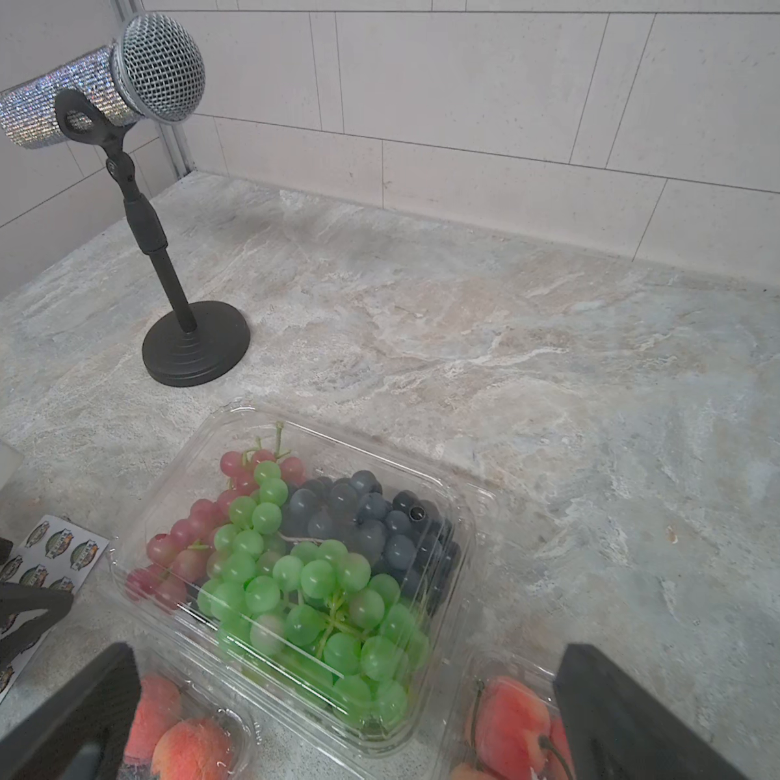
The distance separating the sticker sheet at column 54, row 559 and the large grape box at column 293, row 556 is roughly 22.8 cm.
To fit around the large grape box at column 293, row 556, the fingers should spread 27.4 cm.
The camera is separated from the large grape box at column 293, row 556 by 24.5 cm.
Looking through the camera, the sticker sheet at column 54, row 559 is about 34.7 cm away.
